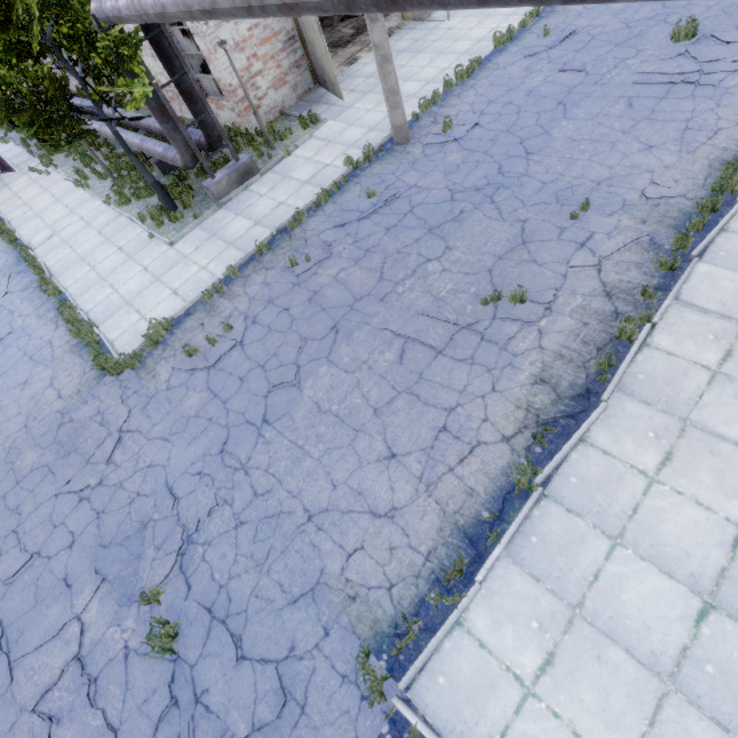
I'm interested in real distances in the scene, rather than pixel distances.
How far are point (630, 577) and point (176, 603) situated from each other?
627 cm

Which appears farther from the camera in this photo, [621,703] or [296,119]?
[296,119]

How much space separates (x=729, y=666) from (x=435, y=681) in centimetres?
309

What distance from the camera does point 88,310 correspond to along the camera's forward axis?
12.0 metres

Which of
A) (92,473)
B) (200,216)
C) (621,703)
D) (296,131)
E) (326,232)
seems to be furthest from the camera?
(296,131)

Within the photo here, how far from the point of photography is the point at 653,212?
322 inches

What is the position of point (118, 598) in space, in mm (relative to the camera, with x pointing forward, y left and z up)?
(6905, 3901, -3543)

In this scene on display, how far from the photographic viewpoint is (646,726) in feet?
14.9

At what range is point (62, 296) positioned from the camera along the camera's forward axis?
42.2ft

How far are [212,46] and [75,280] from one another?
348 inches

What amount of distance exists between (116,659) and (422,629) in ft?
14.8

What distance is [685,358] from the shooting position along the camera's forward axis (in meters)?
6.45

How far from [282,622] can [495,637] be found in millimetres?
2837

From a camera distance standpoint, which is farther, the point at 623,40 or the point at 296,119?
the point at 296,119

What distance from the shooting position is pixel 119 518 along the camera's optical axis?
7.82 meters

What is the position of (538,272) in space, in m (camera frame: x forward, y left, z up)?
(8.17, -3.30, 1.89)

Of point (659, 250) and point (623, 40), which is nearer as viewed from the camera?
point (659, 250)

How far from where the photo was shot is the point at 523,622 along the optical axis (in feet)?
17.4

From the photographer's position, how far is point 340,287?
376 inches

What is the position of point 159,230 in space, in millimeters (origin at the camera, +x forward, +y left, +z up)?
(13526, 6714, 4487)

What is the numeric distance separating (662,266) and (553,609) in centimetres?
590

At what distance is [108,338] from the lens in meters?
11.0

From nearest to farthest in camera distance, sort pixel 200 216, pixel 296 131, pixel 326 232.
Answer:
1. pixel 326 232
2. pixel 200 216
3. pixel 296 131
